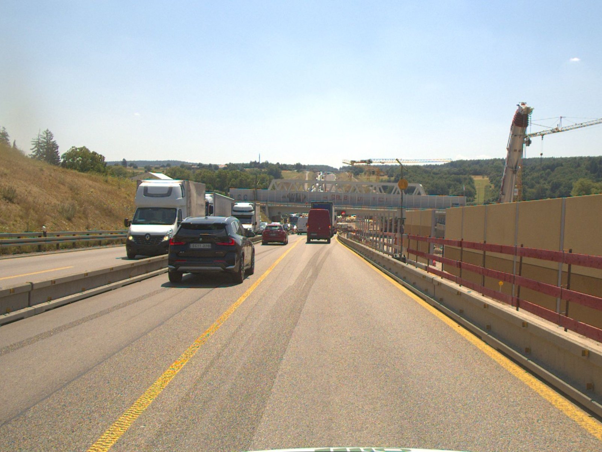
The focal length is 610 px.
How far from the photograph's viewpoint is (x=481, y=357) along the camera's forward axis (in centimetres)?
702

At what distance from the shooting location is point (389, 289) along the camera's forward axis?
1423 centimetres

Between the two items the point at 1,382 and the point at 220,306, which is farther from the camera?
the point at 220,306

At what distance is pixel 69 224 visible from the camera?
44115 millimetres

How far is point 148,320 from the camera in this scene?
961cm

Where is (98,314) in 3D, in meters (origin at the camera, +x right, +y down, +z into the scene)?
(-3.32, 1.38, 10.15)

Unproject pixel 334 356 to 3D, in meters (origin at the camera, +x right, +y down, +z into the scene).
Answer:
(0.38, 1.43, 7.00)

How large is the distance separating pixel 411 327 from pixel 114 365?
4347 millimetres

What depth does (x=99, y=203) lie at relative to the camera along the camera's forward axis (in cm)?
5723

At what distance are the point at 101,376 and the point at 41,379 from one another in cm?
55

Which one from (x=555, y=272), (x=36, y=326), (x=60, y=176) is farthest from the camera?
(x=60, y=176)

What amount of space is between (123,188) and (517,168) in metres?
48.4

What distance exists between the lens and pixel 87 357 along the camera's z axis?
274 inches

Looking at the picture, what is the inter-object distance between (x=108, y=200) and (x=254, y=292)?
52123mm

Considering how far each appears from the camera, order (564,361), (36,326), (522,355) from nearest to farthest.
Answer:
(564,361)
(522,355)
(36,326)

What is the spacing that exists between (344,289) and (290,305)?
3.15m

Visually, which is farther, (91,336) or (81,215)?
(81,215)

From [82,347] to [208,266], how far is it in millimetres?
6575

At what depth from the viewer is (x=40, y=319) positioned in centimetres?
962

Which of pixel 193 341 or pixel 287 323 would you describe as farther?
pixel 287 323

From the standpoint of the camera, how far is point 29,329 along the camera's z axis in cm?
872

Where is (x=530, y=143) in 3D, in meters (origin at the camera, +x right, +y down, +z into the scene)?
(16.82, -5.78, 43.76)

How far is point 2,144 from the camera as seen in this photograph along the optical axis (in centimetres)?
5172
